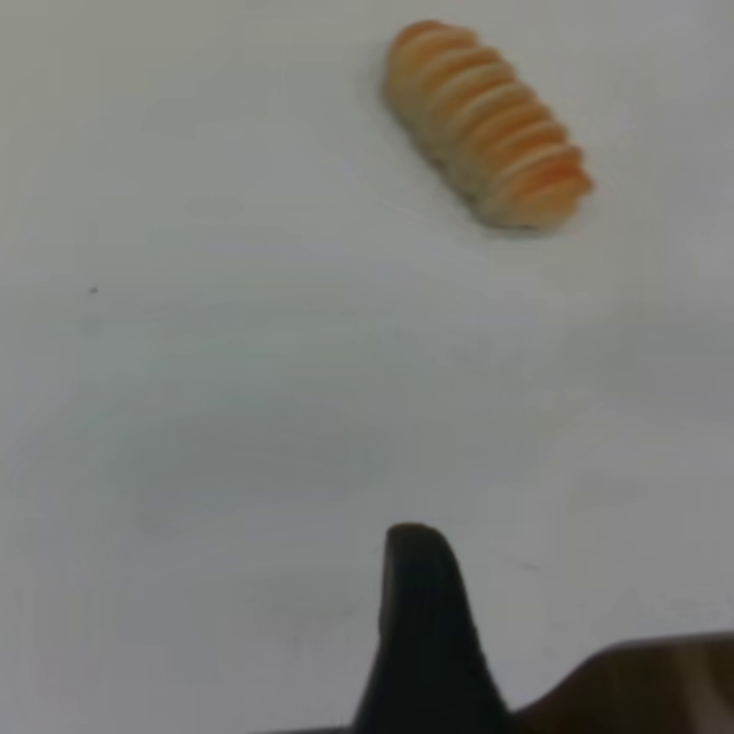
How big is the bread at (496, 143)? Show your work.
Physical size ≈ 14.4 cm
Opposite edges: (402, 33), (563, 221)
Apparent size = √((563 - 402)² + (221 - 33)²) = 248 px
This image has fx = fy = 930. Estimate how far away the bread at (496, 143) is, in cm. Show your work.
Distance = focal length × physical size / apparent size = 930 × 14.4 / 248 = 54.0 cm
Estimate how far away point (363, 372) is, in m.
0.478
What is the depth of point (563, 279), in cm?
50.0
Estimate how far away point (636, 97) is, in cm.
55.4
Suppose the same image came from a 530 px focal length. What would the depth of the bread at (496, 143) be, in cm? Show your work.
Distance = focal length × physical size / apparent size = 530 × 14.4 / 248 = 30.8 cm
